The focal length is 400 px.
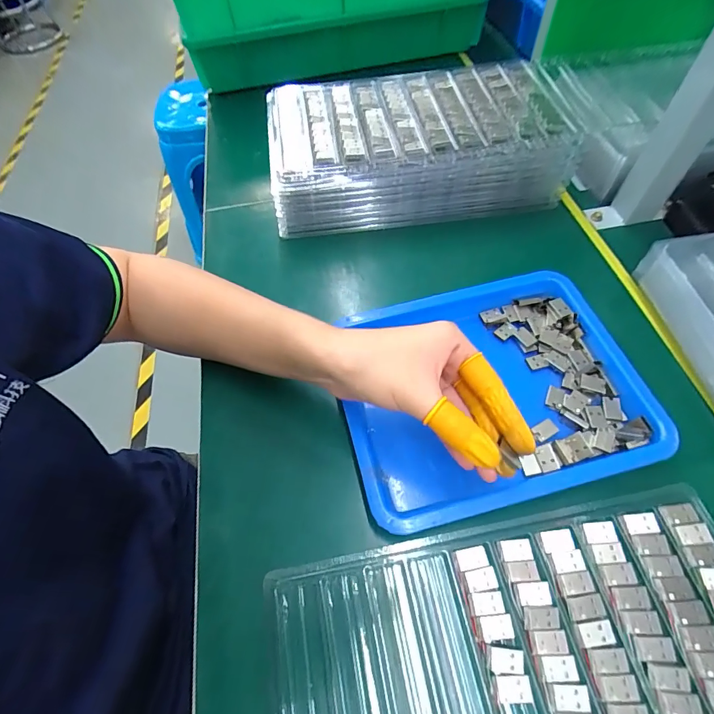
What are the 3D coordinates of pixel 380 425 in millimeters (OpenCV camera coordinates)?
(18, 53, 307)

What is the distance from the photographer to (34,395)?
0.232 meters

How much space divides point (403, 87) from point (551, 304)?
0.940ft

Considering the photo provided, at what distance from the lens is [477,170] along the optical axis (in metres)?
0.383

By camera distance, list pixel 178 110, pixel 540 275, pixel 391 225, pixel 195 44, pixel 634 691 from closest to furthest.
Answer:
pixel 634 691 < pixel 540 275 < pixel 391 225 < pixel 195 44 < pixel 178 110

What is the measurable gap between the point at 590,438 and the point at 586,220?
0.245 meters

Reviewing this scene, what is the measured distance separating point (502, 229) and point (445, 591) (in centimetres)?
35.2

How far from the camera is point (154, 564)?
34.0 centimetres

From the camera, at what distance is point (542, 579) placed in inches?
9.71

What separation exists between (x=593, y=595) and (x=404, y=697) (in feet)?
0.417

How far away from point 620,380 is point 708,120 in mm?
224

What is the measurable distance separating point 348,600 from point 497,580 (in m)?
0.094

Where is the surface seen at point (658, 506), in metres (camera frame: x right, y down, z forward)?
(0.199, 0.098, 0.264)

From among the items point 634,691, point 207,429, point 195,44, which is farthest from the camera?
point 195,44

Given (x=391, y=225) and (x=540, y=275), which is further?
(x=391, y=225)

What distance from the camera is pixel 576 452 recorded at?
0.286 meters

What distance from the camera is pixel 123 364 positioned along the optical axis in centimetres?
111.5

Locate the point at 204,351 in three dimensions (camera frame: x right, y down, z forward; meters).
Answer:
(-0.124, -0.004, 0.325)

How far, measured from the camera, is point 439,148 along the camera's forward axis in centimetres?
38.3

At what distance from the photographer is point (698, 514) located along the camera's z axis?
262 millimetres

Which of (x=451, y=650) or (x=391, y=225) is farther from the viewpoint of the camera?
(x=391, y=225)

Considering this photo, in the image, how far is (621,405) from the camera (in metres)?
0.299

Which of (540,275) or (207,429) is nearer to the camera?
(207,429)
